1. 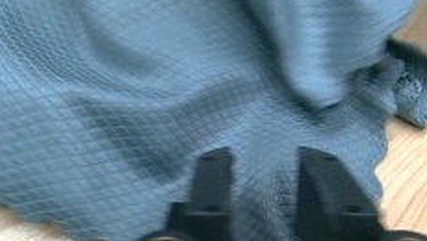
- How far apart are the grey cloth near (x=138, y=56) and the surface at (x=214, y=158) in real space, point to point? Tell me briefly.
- That's roughly 3.8 cm.
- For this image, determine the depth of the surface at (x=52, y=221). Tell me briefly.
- 10.4 cm, roughly.
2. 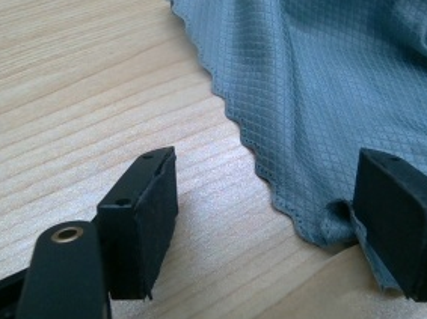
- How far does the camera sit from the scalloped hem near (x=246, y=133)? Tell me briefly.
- Depth: 12.2 cm.
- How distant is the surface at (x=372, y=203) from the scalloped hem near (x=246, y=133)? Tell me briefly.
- Roughly 5.4 cm.
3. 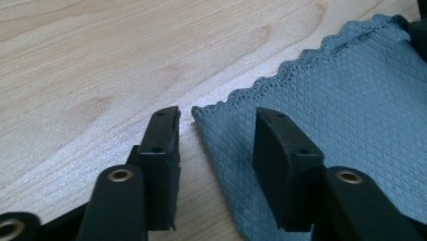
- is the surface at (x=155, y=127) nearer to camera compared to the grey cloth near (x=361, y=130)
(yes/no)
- Yes
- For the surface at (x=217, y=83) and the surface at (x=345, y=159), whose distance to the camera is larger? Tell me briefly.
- The surface at (x=217, y=83) is further.
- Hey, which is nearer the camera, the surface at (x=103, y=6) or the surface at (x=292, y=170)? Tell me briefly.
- Going with the surface at (x=292, y=170).
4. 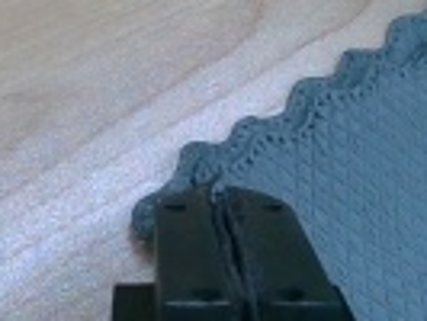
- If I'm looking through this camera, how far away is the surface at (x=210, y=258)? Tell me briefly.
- 8.2 cm from the camera.
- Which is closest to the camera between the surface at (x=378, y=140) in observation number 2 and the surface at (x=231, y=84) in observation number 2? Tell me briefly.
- the surface at (x=378, y=140) in observation number 2
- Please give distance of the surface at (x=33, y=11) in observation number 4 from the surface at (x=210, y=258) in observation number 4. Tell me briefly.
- It's about 7.0 cm.
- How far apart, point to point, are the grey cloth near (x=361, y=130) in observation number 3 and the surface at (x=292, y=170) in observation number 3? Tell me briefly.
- Around 5.0 cm, point to point.
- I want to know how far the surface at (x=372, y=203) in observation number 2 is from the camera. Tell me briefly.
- That's 8.1 cm.
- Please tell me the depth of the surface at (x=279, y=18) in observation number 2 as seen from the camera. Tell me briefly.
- 13.3 cm or so.
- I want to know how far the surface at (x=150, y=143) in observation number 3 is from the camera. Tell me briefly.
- I'd estimate 7.5 cm.
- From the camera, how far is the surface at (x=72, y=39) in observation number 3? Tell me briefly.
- I'd estimate 12.5 cm.
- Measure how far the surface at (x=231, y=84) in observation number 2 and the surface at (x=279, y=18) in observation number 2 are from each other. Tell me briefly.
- Just about 3.4 cm.
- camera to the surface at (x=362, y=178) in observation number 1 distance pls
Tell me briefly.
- Roughly 10.1 cm.
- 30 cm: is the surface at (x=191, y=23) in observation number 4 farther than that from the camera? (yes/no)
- No
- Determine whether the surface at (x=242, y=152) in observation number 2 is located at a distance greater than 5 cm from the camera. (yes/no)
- Yes
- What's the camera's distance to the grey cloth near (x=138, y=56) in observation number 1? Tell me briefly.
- 11.1 cm.
